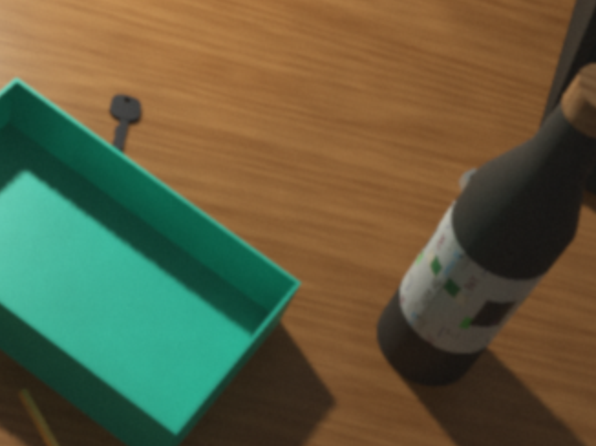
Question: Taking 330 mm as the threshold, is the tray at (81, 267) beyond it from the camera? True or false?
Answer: True.

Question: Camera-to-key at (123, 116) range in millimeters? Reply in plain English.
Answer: 847 mm.

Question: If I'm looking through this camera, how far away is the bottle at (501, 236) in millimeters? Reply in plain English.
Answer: Around 694 mm.

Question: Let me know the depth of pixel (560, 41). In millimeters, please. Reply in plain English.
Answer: Approximately 1005 mm.

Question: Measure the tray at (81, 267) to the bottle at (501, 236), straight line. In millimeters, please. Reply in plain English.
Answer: It comes to 236 mm.

